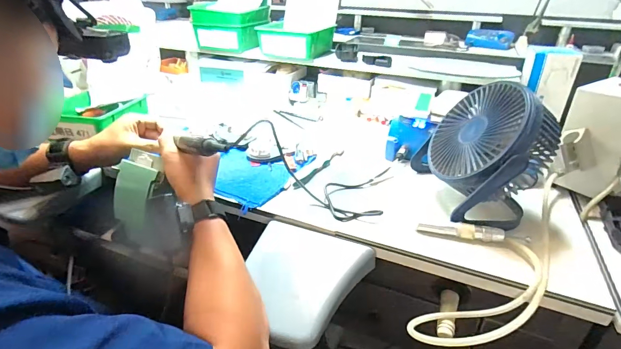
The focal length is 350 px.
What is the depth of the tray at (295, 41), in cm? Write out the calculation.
Endpoints: (257, 37), (332, 44)
True span ≈ 18.9 cm
Apparent span = √((332 - 257)² + (44 - 37)²) = 75 px
Depth = focal length · true span / apparent span = 350 · 18.9 / 75 = 88.2 cm
